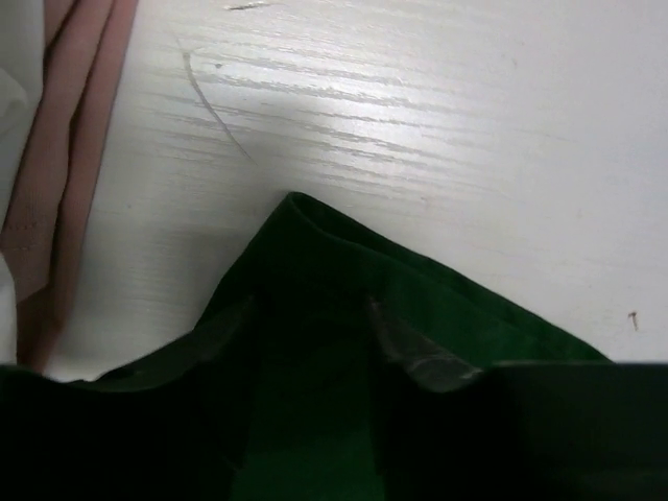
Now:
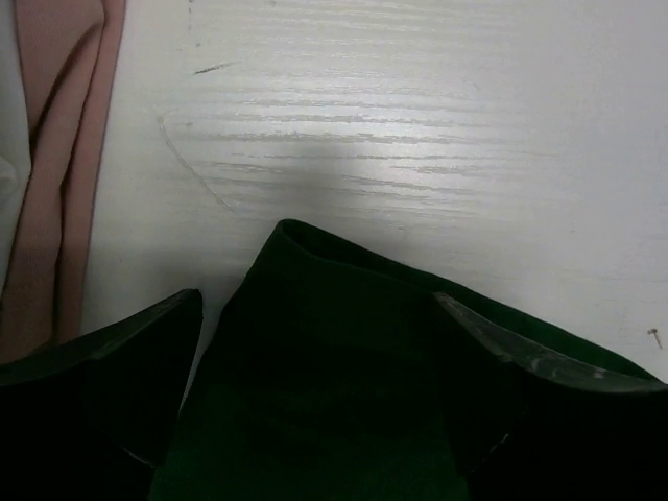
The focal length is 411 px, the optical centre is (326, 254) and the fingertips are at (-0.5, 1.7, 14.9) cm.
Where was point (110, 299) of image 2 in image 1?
[113, 245]
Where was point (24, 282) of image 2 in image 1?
[26, 220]
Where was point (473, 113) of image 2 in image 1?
[506, 90]
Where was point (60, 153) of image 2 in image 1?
[74, 79]
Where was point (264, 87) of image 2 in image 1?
[303, 35]
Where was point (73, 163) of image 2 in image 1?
[87, 93]
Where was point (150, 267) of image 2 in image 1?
[160, 216]
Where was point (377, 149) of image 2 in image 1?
[410, 116]
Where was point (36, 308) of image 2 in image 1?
[35, 250]
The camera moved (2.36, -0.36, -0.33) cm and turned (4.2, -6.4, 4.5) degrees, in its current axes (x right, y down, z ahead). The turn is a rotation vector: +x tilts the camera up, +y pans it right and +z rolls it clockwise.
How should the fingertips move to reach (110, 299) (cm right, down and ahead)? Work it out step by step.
Match in image 1: (113, 245)
Lens distortion: small
Corrected for the turn = (113, 245) rotated by (-4.2, 6.4, -4.5) degrees = (169, 289)
Parallax in x = 169 - 110 = 59 px
Pixels from centre = 169 - 326 = -157 px
Depth = (focal length * move right - pixels from centre * move ahead) / parallax = (411 * 2.36 - (-157) * (-0.33)) / 59 = (969.96 - 51.81) / 59 = 918.15 / 59 = 15.6 cm
Right of the camera = (x - centre x) * depth / focal length = (110 - 326) * 15.6 / 411 = -8.2 cm
Down from the camera = (y - centre y) * depth / focal length = (299 - 254) * 15.6 / 411 = 1.7 cm
Offset = (right, down, depth) - fingertips = (-8.2, 1.7, 15.6) - (-0.5, 1.7, 14.9) = (-7.7, 0.0, 0.7) cm
Would closing now pinch that exact spot? no
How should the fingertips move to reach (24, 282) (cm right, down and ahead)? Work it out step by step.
Match in image 1: (26, 220)
Lens distortion: small
Corrected for the turn = (26, 220) rotated by (-4.2, 6.4, -4.5) degrees = (91, 272)
Parallax in x = 91 - 24 = 67 px
Pixels from centre = 91 - 326 = -235 px
Depth = (focal length * move right - pixels from centre * move ahead) / parallax = (411 * 2.36 - (-235) * (-0.33)) / 67 = (969.96 - 77.55) / 67 = 892.41 / 67 = 13.3 cm
Right of the camera = (x - centre x) * depth / focal length = (24 - 326) * 13.3 / 411 = -9.8 cm
Down from the camera = (y - centre y) * depth / focal length = (282 - 254) * 13.3 / 411 = 0.9 cm
Offset = (right, down, depth) - fingertips = (-9.8, 0.9, 13.3) - (-0.5, 1.7, 14.9) = (-9.3, -0.8, -1.6) cm
Would closing now pinch that exact spot? no
